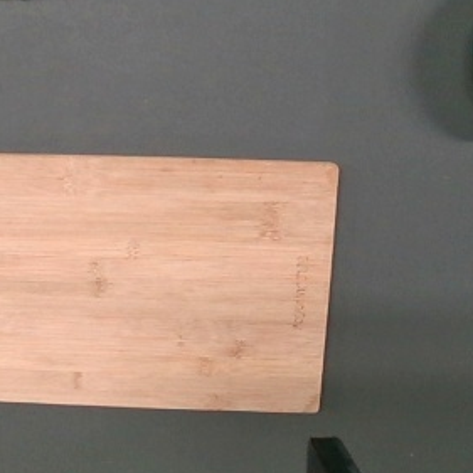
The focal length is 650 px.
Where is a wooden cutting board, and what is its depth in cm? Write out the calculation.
Location: (154, 283)
Endpoints: (145, 408), (153, 158)
Span in pixels = √((153 − 145)² + (408 − 158)²) = 250 px
Actual span ≈ 24.2 cm
Distance = focal length × actual span ÷ span in pixels = 650 × 24.2 ÷ 250 = 62.9 cm
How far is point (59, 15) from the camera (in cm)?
57.0
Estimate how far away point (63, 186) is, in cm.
58.9
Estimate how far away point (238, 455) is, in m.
0.650
